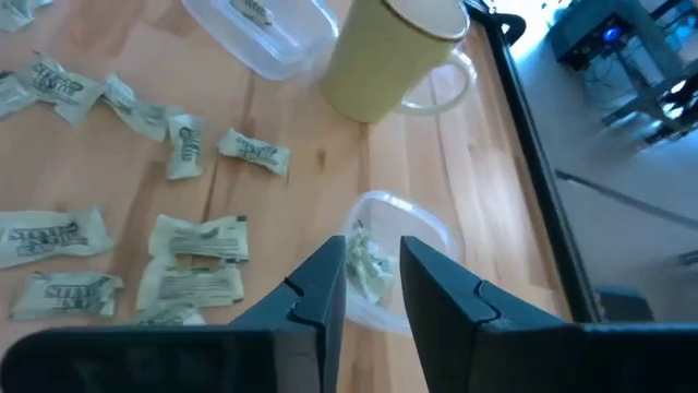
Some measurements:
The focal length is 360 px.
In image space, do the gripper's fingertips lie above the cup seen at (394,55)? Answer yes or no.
no
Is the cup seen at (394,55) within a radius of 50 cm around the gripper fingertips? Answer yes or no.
yes
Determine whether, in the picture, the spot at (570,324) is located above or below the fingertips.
below
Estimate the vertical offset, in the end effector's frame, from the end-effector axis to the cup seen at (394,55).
up 6.0 cm
